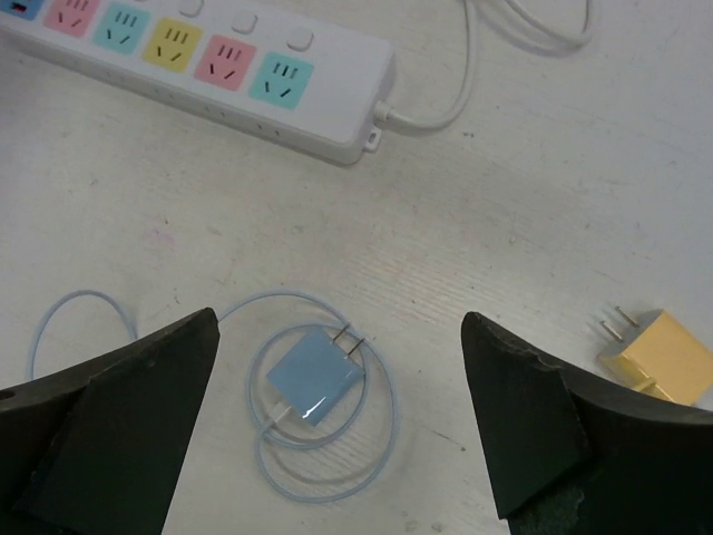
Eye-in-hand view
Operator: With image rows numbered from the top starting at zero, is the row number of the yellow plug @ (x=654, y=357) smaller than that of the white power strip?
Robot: No
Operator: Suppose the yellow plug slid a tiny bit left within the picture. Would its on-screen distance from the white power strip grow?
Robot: No
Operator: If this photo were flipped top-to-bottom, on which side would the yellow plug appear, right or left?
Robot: Right
